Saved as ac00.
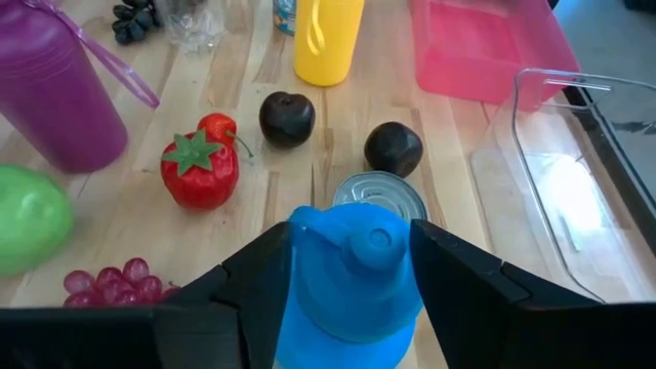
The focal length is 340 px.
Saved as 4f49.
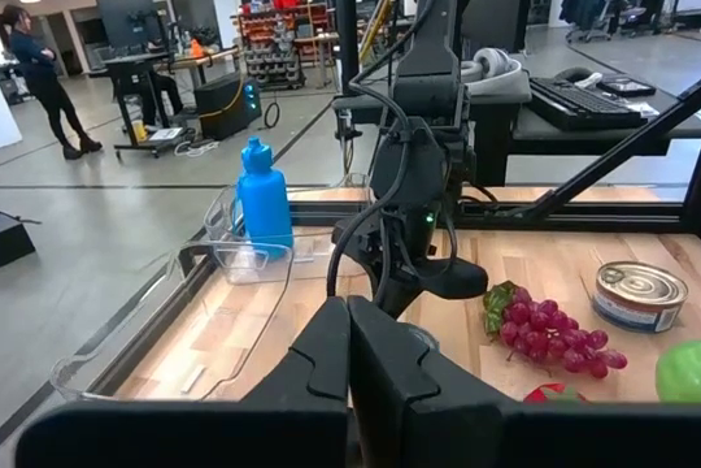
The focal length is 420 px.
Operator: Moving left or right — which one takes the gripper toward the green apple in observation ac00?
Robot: Left
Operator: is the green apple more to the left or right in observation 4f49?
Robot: Right
